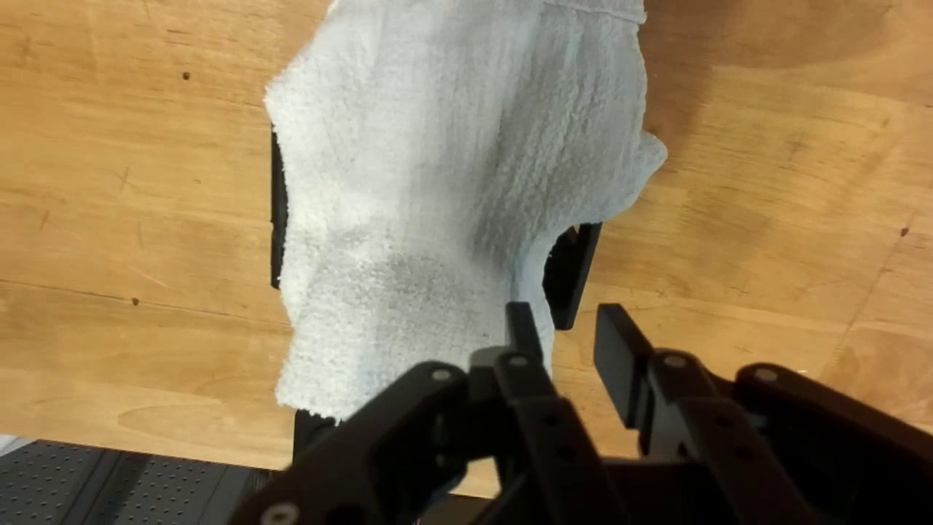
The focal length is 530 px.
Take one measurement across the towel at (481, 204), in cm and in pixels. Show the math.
Physical span ~ 13.5 cm
Edges: (287, 212), (636, 199)
Span in the image = sqrt((636 - 287)**2 + (212 - 199)**2) = 349 px
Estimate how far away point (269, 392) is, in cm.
42.3
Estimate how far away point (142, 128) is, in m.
0.334
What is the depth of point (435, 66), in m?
0.178
